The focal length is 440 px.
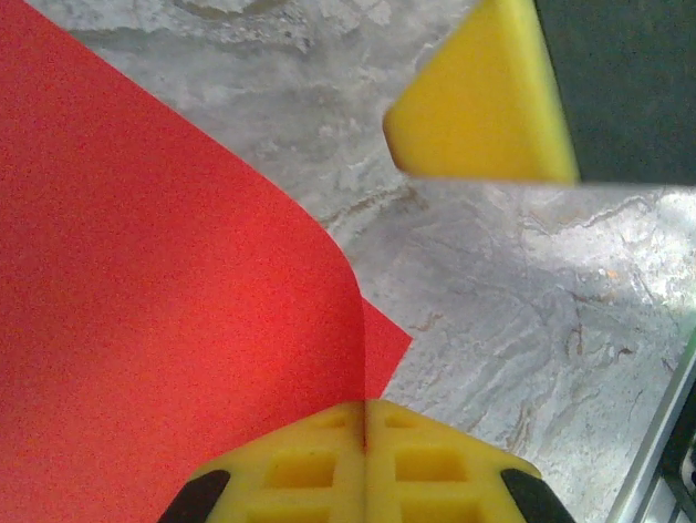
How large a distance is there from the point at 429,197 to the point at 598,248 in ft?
0.360

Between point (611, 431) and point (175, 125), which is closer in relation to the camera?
point (175, 125)

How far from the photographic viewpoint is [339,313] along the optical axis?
14.2 cm

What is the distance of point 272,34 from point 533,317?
0.155 meters

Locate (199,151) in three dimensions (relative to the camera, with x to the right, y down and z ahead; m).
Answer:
(-0.043, -0.032, 0.127)

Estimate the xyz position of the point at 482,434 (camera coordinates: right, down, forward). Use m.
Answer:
(0.055, 0.071, 0.175)

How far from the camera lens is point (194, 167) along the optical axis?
0.411ft

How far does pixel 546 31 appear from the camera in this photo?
0.213ft

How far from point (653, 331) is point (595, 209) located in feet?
0.270

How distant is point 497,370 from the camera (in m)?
0.181

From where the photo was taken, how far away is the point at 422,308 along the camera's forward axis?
164 millimetres

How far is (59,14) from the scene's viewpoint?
114 millimetres

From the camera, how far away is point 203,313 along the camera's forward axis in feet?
0.398

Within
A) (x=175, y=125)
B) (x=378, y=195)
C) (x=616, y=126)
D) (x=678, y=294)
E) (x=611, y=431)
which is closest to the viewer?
(x=616, y=126)

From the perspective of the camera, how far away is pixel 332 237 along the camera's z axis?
148mm

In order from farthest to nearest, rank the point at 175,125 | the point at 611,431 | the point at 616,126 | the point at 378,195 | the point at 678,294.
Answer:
the point at 678,294, the point at 611,431, the point at 378,195, the point at 175,125, the point at 616,126

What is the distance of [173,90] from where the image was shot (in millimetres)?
126

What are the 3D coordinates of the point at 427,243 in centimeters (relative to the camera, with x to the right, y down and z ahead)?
(3.1, -0.7, 16.7)

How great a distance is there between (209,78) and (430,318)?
0.367ft

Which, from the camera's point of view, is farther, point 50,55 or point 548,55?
point 50,55

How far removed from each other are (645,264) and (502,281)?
11.5 centimetres

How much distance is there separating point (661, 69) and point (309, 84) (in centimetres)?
10.8
